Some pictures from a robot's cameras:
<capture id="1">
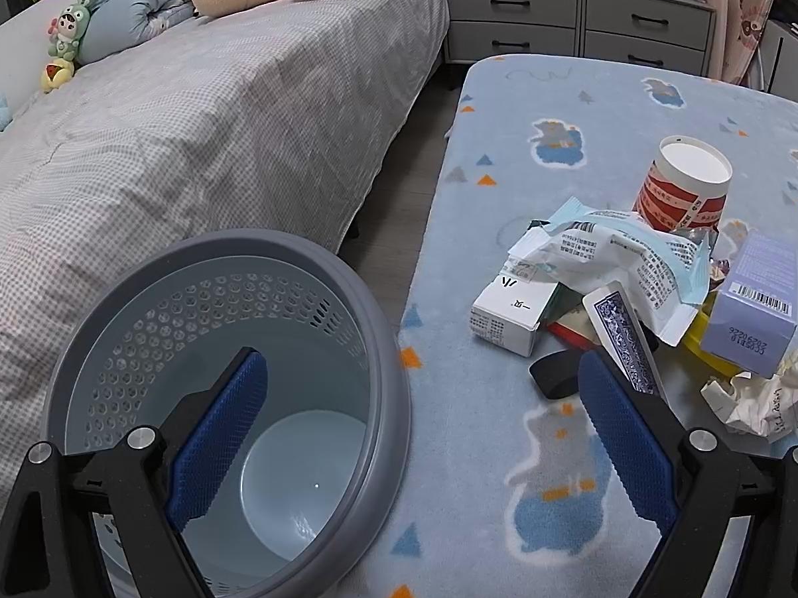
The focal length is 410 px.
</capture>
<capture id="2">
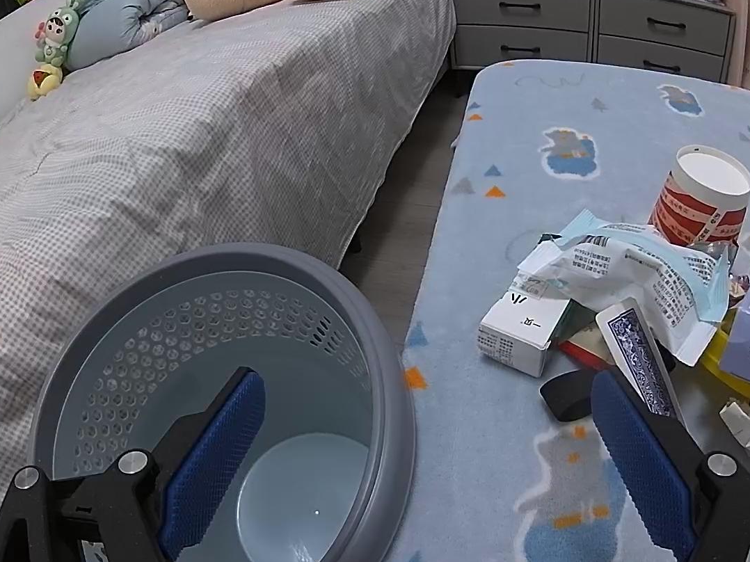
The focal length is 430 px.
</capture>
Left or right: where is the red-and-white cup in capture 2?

right

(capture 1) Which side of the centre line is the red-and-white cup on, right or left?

right

